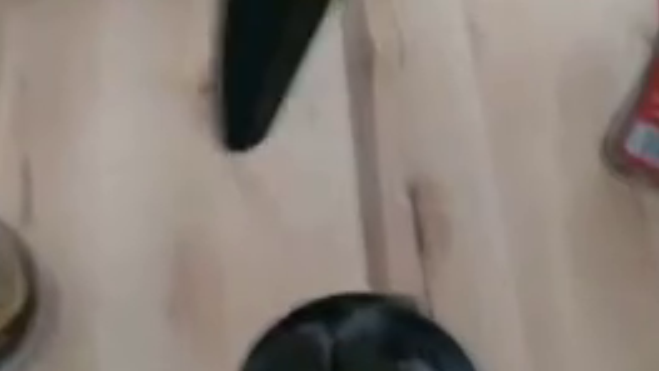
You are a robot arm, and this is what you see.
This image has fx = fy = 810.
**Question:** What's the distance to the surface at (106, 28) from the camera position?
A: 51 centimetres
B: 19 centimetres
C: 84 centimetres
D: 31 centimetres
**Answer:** D

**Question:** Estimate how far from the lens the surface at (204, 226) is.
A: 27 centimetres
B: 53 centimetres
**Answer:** A

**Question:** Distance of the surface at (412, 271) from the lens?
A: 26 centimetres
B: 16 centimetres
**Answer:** A

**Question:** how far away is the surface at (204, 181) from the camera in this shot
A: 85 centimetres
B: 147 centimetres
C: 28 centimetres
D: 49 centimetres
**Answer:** C

